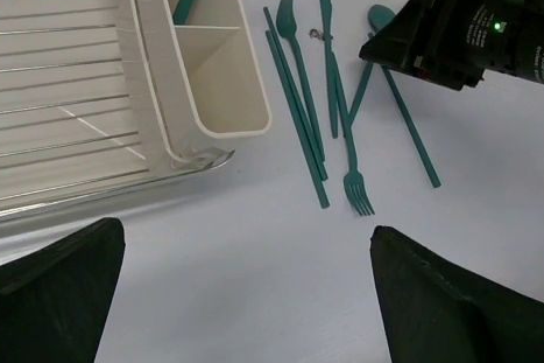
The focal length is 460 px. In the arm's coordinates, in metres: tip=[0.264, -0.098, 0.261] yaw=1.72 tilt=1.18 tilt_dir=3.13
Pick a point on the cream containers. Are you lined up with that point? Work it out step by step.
Cream containers: pixel (203, 54)
Spot straight below the gripper: (146, 274)
Error right in the picture ≈ 0.006 m
Error up in the picture ≈ 0.123 m
Picture right, in the arm's axes = (cos(yaw), sin(yaw)) = (cos(1.72), sin(1.72)) = (-0.149, 0.989)
Picture up, in the arm's axes = (-sin(yaw), cos(yaw)) = (-0.989, -0.149)
Move = error right · picture right + error up · picture up = 0.006 · (-0.149, 0.989) + 0.123 · (-0.989, -0.149) = (-0.123, -0.012) m
Goal = tip + move = (0.264, -0.098) + (-0.123, -0.012) = (0.141, -0.110) m
Distance to move = √((-0.123)² + (-0.012)²) = 0.124 m
Lined up (within 0.02 m)? 0.124 ≥ 0.02, so no
